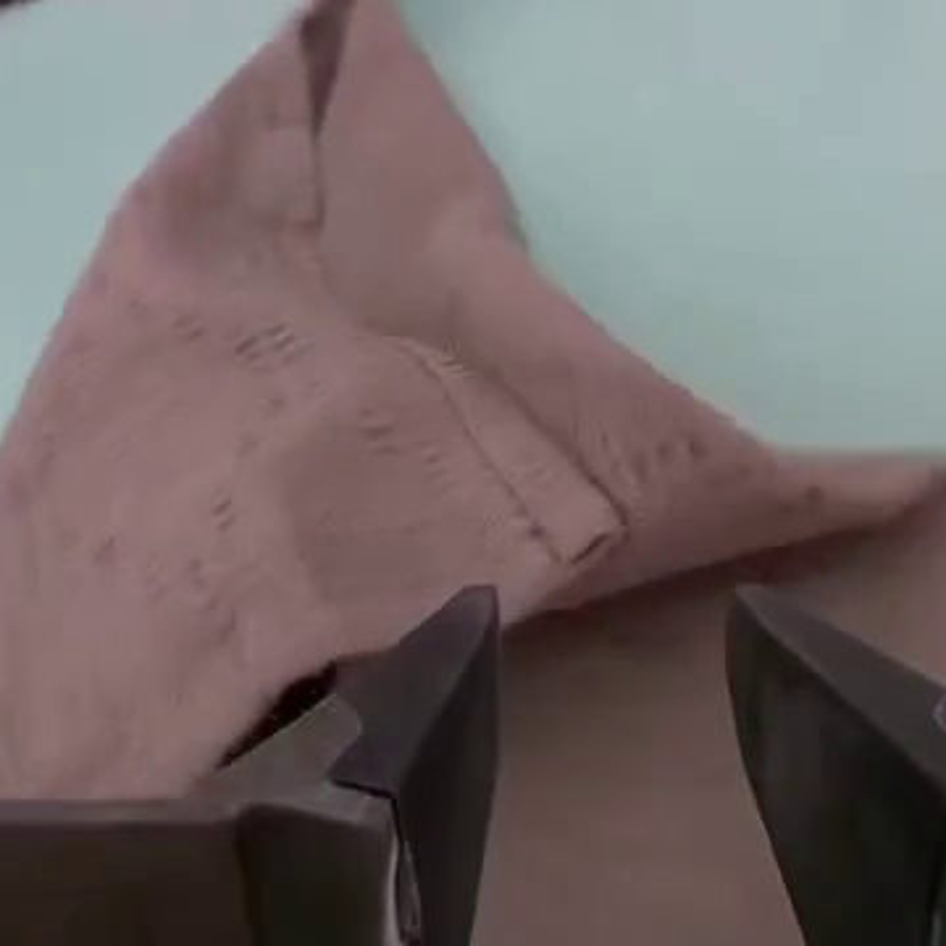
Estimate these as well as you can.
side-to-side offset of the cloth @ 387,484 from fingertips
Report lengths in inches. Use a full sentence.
With respect to the gripper tips, the lateral displacement of the cloth @ 387,484 is 1.9 in left.
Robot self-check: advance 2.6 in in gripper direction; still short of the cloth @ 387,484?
yes
